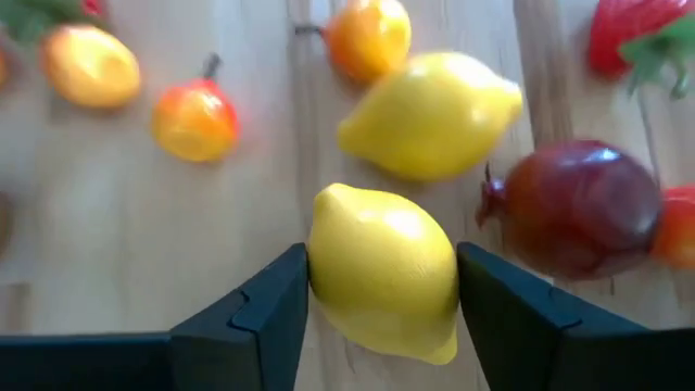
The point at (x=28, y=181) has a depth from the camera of 15.5 centimetres.
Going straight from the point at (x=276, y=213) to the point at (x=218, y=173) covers 3.1 centimetres.
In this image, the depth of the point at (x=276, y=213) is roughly 14.6 centimetres.
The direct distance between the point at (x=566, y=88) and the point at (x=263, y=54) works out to 12.9 centimetres.
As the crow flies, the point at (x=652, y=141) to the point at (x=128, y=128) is 22.0 centimetres.
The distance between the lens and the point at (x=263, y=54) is 15.4 centimetres.
